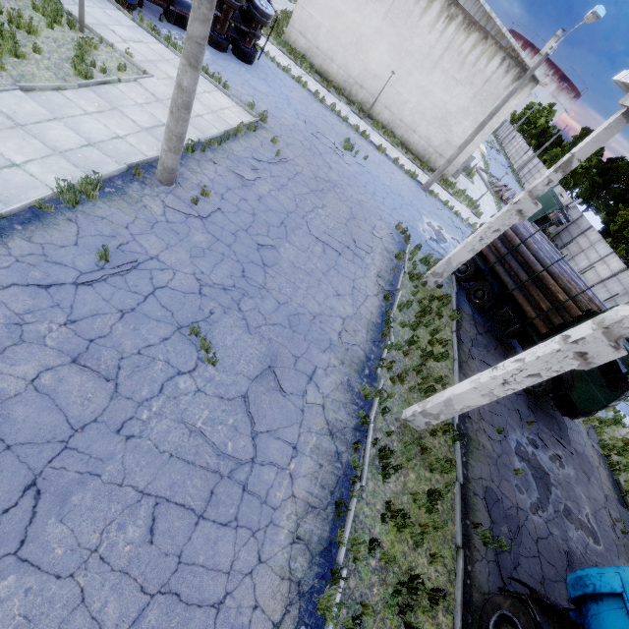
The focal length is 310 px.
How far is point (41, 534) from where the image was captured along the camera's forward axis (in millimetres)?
4152

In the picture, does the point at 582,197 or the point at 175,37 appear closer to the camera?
the point at 175,37

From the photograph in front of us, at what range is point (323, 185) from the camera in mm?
14156

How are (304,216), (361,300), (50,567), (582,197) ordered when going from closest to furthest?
(50,567) < (361,300) < (304,216) < (582,197)

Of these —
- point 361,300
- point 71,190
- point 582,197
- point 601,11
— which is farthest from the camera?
point 582,197

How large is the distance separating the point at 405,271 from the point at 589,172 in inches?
2152

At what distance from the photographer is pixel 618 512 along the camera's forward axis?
38.5ft

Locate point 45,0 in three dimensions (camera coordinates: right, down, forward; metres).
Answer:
(-9.13, -10.66, 10.68)

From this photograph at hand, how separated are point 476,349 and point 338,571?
10.3 m

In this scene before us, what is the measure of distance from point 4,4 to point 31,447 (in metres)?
13.7

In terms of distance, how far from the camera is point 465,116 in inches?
899

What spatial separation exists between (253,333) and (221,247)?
2.79 meters

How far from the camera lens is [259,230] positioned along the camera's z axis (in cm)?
1002

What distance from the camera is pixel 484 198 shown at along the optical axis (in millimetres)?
30703

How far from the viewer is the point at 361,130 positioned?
21906 millimetres

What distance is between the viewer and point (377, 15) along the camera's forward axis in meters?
21.0

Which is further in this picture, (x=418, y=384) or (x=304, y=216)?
(x=304, y=216)

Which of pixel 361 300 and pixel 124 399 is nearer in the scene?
pixel 124 399

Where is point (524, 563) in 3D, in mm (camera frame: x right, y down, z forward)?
(5395, 6406, 8086)

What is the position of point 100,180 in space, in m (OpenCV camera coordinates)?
(-5.10, -3.20, 7.50)

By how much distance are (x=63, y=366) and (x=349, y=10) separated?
27550mm

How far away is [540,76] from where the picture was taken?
65.5 ft

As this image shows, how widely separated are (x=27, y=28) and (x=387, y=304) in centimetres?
1397
